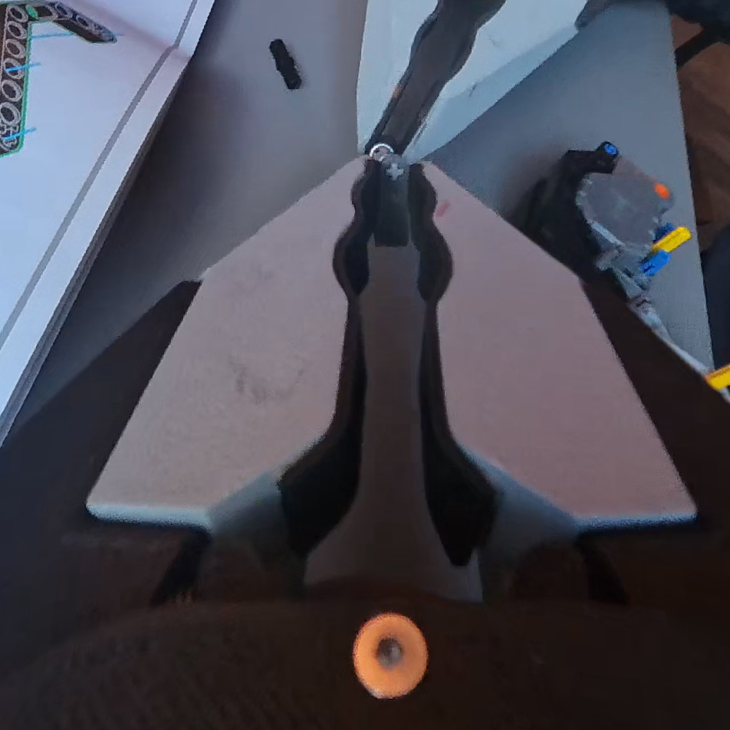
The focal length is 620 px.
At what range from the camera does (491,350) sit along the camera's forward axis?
85 millimetres

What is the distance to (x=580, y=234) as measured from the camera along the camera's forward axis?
18.1 cm

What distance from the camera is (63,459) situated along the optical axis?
75 mm

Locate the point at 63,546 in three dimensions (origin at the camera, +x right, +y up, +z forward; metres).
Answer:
(-0.029, -0.016, 0.068)

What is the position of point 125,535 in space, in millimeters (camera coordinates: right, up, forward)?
(-24, -16, 70)

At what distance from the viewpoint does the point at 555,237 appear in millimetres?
187

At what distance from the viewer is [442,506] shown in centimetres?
8.2

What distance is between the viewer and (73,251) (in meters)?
0.118

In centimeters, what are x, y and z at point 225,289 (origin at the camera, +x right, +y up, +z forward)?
(-2.1, 1.3, 9.5)

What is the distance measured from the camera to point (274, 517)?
0.073 m

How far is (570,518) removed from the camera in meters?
0.068

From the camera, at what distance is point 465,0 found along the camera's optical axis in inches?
9.24
